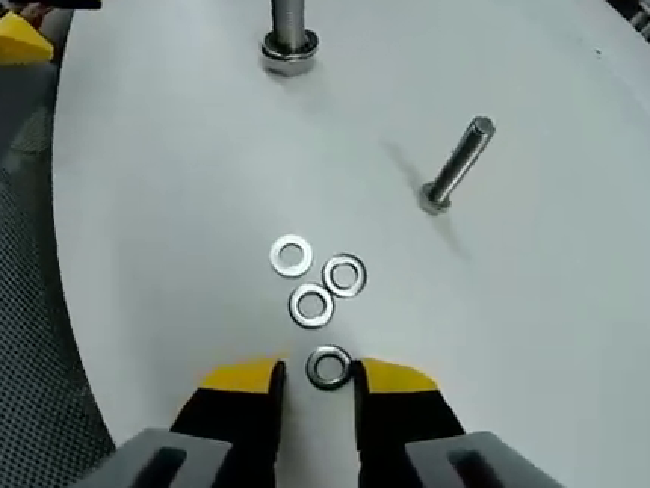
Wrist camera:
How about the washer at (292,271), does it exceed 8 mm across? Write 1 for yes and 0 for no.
1
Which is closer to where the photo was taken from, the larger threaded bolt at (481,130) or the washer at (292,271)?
larger threaded bolt
